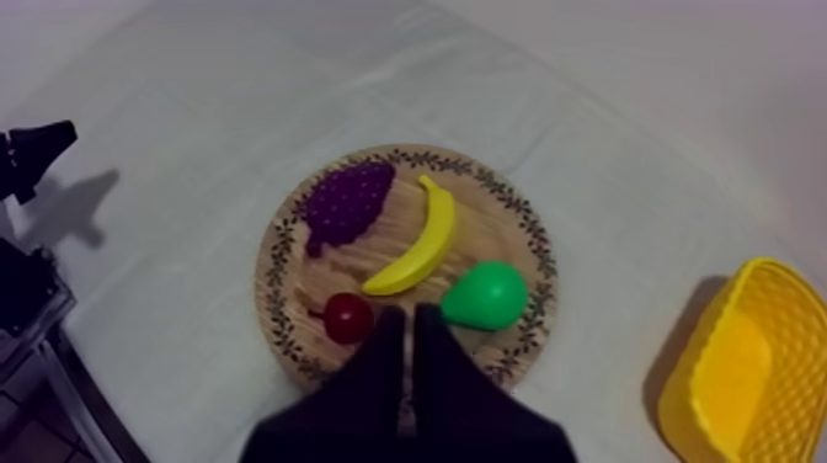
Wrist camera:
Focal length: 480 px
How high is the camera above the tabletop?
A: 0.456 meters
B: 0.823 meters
A
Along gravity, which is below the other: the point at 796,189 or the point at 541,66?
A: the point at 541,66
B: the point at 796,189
A
